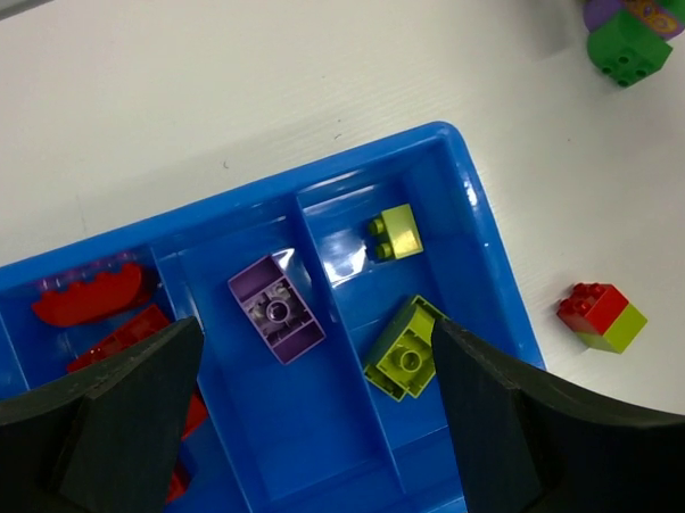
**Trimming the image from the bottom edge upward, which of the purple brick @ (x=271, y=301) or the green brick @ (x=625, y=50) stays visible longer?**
the green brick

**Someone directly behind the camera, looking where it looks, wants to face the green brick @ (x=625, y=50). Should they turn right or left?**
right

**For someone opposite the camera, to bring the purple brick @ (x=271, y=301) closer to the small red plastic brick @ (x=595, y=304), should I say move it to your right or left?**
left

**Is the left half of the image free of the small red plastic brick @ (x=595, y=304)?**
yes

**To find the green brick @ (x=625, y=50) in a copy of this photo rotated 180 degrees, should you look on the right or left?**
left

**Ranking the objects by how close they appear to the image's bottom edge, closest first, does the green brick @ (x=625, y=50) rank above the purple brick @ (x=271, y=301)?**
no

